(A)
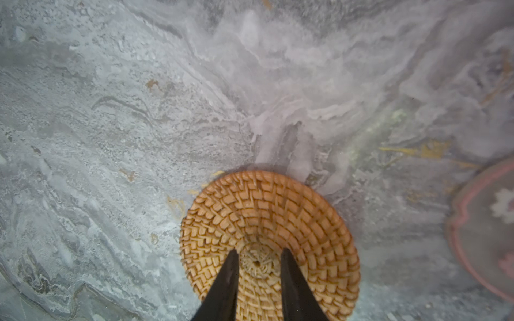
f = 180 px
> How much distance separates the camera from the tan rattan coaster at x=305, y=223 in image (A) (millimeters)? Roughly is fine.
About 94 mm
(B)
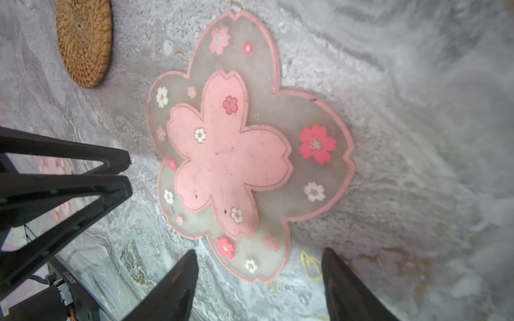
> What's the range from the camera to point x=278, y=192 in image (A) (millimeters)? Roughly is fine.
About 96 mm
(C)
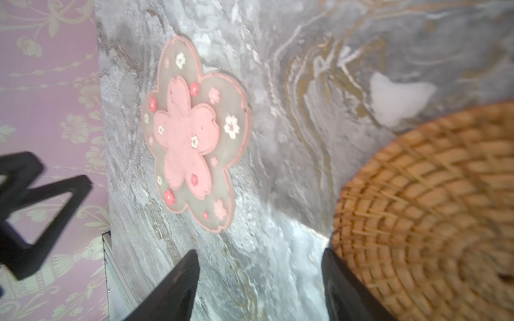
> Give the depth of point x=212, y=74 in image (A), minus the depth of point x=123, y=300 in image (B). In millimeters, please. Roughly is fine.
-132 mm
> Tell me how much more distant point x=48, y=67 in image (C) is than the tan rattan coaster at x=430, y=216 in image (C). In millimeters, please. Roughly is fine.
About 219 mm
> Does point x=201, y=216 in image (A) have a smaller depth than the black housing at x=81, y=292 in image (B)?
Yes
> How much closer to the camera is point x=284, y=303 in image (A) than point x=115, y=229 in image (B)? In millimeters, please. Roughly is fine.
134 mm
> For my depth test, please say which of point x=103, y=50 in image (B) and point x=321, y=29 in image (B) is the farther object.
Point x=103, y=50 in image (B)
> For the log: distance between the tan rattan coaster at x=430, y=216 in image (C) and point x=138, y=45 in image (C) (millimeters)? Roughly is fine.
About 263 mm
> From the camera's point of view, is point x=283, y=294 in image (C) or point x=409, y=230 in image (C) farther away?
Point x=283, y=294 in image (C)
